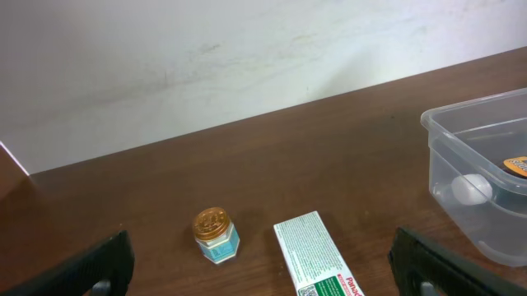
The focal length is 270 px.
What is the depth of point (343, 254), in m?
0.27
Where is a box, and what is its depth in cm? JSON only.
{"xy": [319, 270], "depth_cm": 22.8}
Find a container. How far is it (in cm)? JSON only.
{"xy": [476, 127], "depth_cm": 27.9}
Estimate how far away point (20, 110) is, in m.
0.56
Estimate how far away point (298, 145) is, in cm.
47.0
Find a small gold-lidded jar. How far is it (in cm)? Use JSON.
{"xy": [212, 226], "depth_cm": 27.9}
